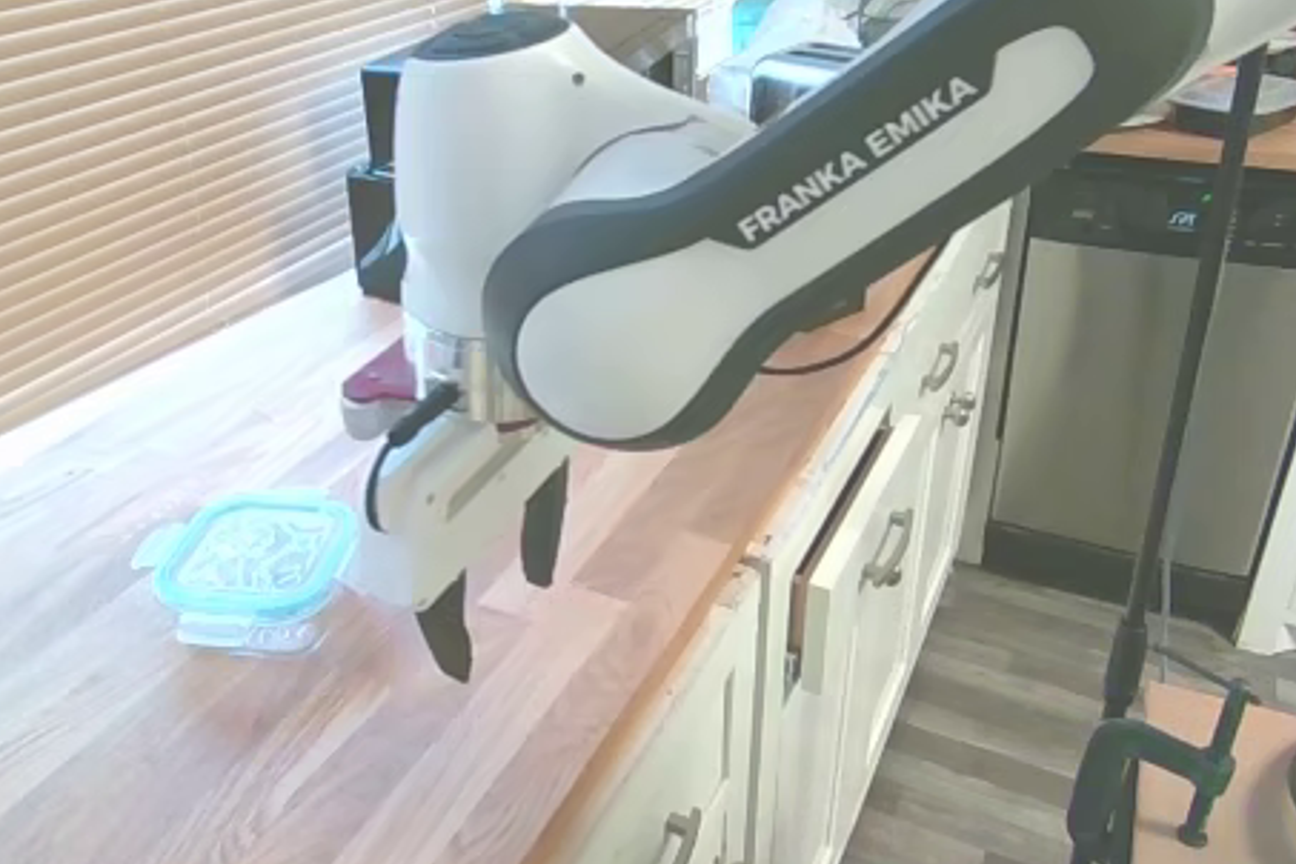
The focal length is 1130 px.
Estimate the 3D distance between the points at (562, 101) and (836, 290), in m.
0.153
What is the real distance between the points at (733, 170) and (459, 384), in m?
0.204
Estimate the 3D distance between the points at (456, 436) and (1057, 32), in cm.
30.6
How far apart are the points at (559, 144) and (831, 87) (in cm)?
14.1
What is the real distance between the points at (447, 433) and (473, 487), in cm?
3.7
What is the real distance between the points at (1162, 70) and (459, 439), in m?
0.320
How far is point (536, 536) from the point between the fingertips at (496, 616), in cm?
5.2
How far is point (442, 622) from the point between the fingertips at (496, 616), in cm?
7.0
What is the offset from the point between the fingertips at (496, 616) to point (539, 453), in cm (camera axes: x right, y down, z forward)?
2.5, -10.1, -6.0
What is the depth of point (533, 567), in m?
0.691
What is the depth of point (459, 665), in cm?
62.4
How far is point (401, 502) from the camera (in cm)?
51.0
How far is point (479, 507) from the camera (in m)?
0.563
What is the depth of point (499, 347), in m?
0.425
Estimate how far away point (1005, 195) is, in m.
0.349
